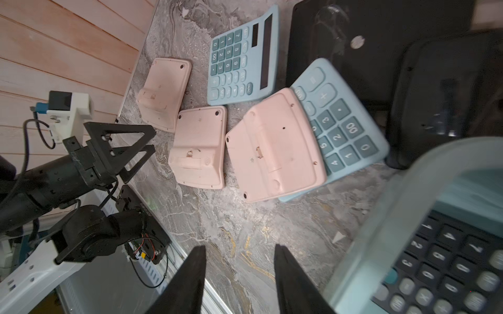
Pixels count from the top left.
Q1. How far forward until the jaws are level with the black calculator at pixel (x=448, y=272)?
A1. around 0.042 metres

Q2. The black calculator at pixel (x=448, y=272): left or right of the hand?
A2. right

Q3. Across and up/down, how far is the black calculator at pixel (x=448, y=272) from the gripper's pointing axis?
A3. right: 0.196 metres; down: 0.080 metres

